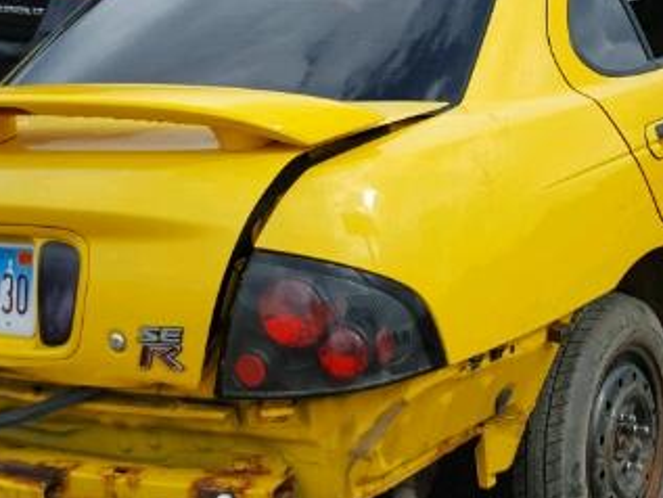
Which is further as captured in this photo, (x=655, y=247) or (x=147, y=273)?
(x=655, y=247)

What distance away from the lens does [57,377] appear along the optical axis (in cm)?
251

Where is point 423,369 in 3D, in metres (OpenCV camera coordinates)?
(0.16, 0.21, 2.36)

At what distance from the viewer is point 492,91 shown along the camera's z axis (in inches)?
109

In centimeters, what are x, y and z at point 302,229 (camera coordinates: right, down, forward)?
(-5, -3, 234)

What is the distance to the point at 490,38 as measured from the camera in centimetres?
286

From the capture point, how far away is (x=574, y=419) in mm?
2779

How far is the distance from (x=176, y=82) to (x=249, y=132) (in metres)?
0.71

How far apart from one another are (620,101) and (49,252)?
1.33 meters

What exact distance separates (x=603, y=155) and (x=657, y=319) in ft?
2.03

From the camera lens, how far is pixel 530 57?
114 inches

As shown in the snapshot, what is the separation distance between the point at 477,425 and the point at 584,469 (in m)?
0.38

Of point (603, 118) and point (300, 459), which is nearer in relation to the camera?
point (300, 459)

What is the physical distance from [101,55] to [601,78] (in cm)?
123

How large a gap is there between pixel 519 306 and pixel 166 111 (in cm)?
76

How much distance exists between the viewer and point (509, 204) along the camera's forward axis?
2.56 m

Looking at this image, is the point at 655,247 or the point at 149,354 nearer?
the point at 149,354

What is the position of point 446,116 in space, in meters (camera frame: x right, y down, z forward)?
(0.23, -0.27, 2.66)

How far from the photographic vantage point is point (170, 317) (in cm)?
236

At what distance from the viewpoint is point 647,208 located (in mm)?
2969

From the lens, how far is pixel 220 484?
7.94 feet
